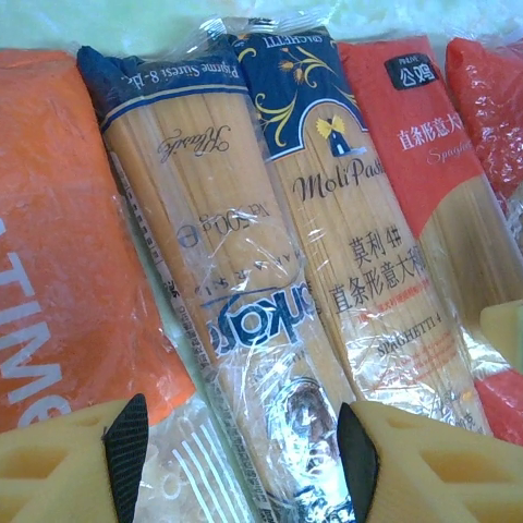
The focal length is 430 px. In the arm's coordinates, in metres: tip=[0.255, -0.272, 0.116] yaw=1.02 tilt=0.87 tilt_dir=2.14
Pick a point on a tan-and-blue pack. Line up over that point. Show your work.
Tan-and-blue pack: pixel (217, 251)
Going straight down, the gripper lands at: (160, 383)
Error right in the picture ≈ 0.024 m
Error up in the picture ≈ 0.053 m
Picture right, in the arm's axes = (cos(yaw), sin(yaw)) = (cos(1.02), sin(1.02)) = (0.523, 0.852)
Picture up, in the arm's axes = (-sin(yaw), cos(yaw)) = (-0.852, 0.523)
Move = error right × picture right + error up × picture up = 0.024 × (0.523, 0.852) + 0.053 × (-0.852, 0.523) = (-0.033, 0.048) m
Goal = tip + move = (0.255, -0.272) + (-0.033, 0.048) = (0.222, -0.224) m
Length of the move = √((-0.033)² + 0.048²) = 0.058 m
Lined up to begin with (within 0.02 m)? 0.058 ≥ 0.02, so no
